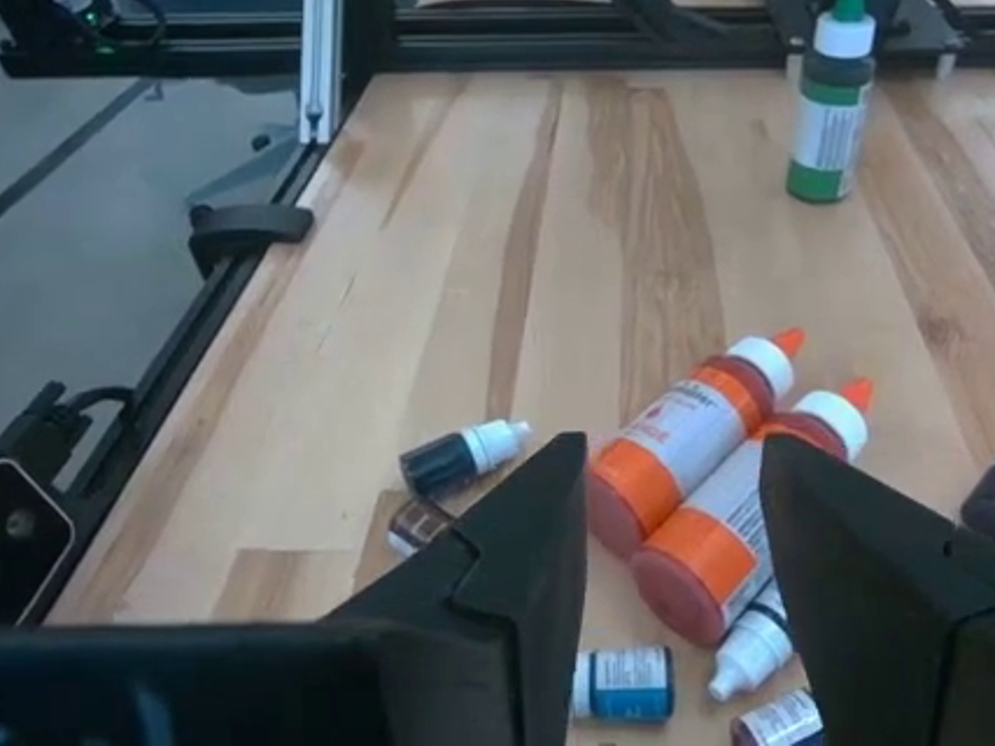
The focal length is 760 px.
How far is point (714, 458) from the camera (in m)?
0.255
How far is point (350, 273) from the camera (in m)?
0.381
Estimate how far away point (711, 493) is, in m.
0.236
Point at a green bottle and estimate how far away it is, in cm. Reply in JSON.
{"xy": [837, 61], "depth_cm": 37.3}
